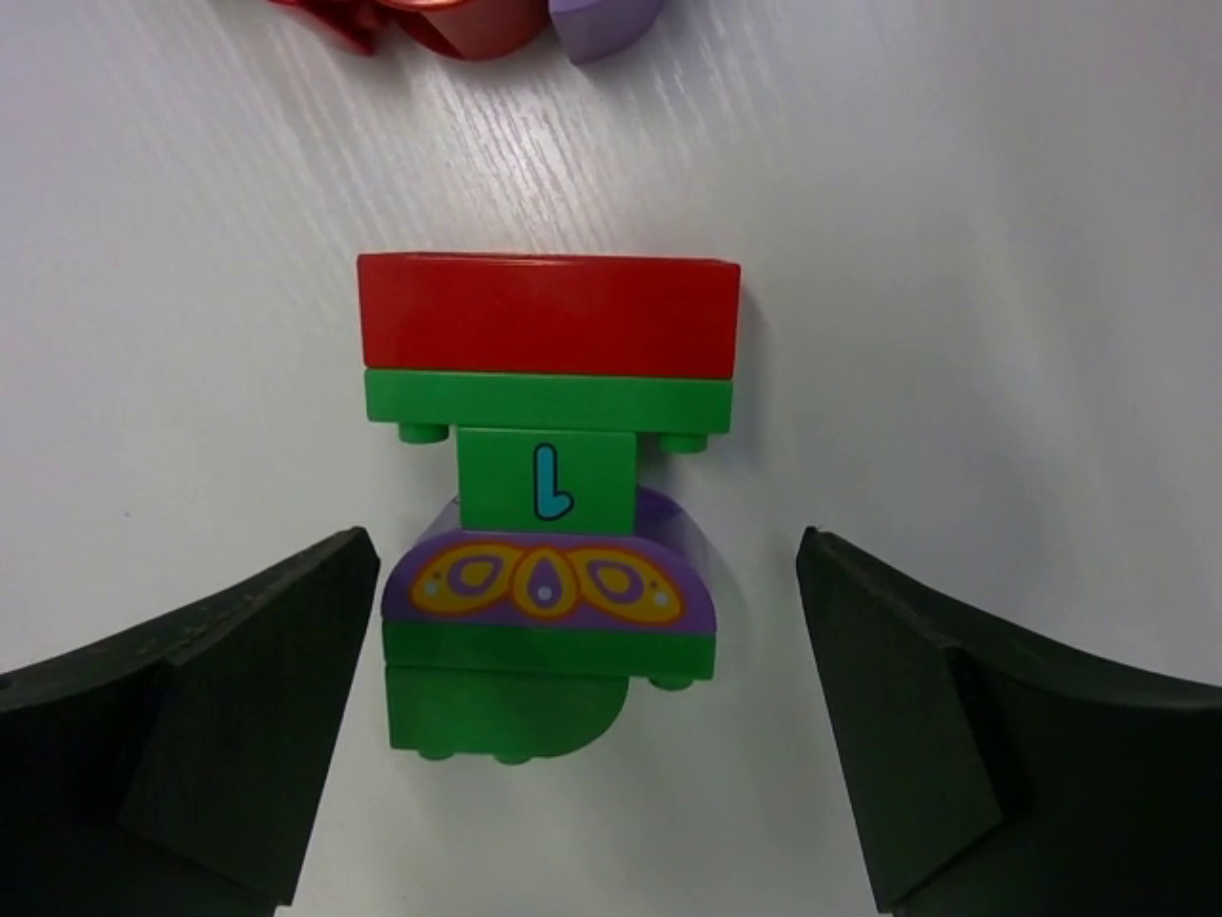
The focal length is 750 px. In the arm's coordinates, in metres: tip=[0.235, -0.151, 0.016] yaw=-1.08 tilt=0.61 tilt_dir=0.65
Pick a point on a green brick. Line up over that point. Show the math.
Green brick: at (516, 488)
Where the gripper would land: (584, 552)
Error right in the image ≈ -0.010 m
Error up in the image ≈ 0.018 m
Image right, in the arm's axes = (cos(yaw), sin(yaw)) = (cos(-1.08), sin(-1.08)) = (0.471, -0.882)
Image up, in the arm's axes = (-sin(yaw), cos(yaw)) = (0.882, 0.471)
Move = error right * image right + error up * image up = -0.010 * (0.471, -0.882) + 0.018 * (0.882, 0.471) = (0.011, 0.017) m
Target = tip + move = (0.235, -0.151) + (0.011, 0.017) = (0.246, -0.134) m
Length of the move = sqrt(0.011^2 + 0.017^2) = 0.02025 m
Lined up to begin with (within 0.02 m)? 0.02025 >= 0.02, so no
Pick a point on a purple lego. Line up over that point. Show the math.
Purple lego: at (596, 29)
Where the gripper would land: (584, 552)
Error right in the image ≈ 0.004 m
Error up in the image ≈ 0.094 m
Image right, in the arm's axes = (cos(yaw), sin(yaw)) = (cos(-1.08), sin(-1.08)) = (0.471, -0.882)
Image up, in the arm's axes = (-sin(yaw), cos(yaw)) = (0.882, 0.471)
Move = error right * image right + error up * image up = 0.004 * (0.471, -0.882) + 0.094 * (0.882, 0.471) = (0.085, 0.041) m
Target = tip + move = (0.235, -0.151) + (0.085, 0.041) = (0.320, -0.110) m
Length of the move = sqrt(0.085^2 + 0.041^2) = 0.094 m
Lined up to begin with (within 0.02 m)? 0.094 >= 0.02, so no
